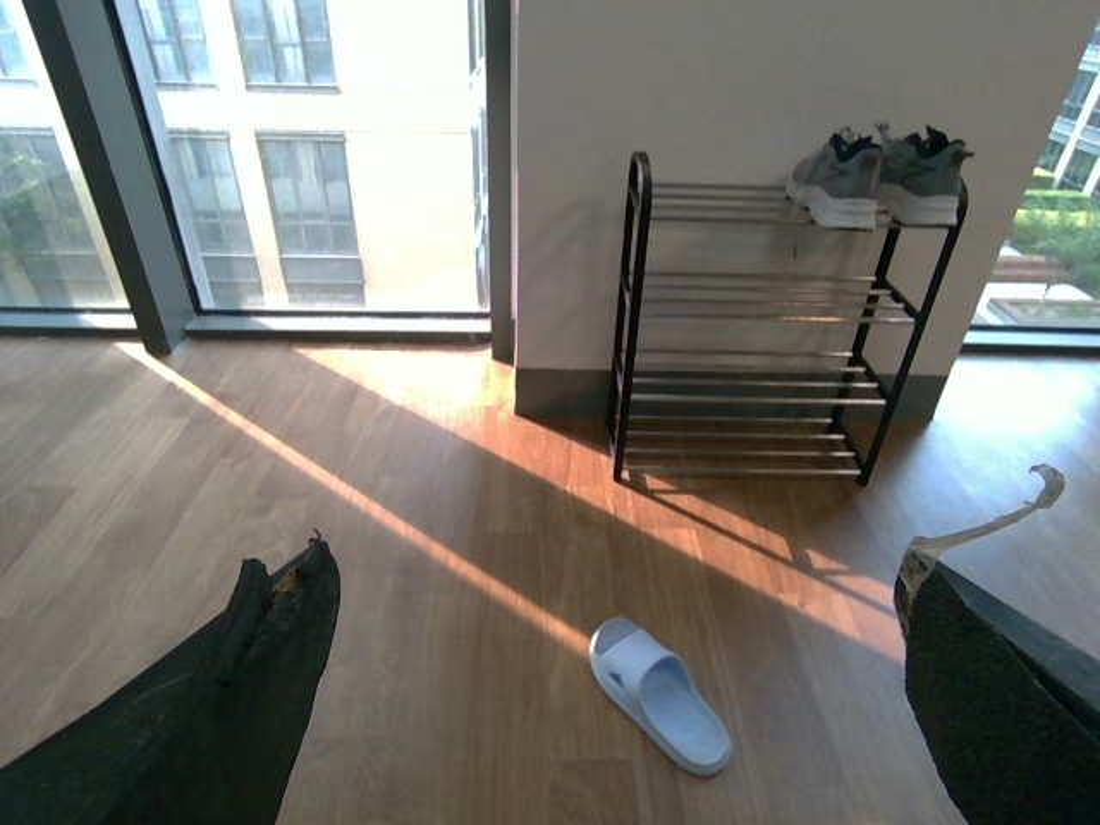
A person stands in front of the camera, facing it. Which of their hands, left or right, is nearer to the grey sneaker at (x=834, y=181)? Left
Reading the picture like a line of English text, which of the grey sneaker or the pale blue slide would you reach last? The grey sneaker
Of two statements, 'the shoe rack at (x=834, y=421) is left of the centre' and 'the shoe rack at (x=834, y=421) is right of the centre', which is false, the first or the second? The first
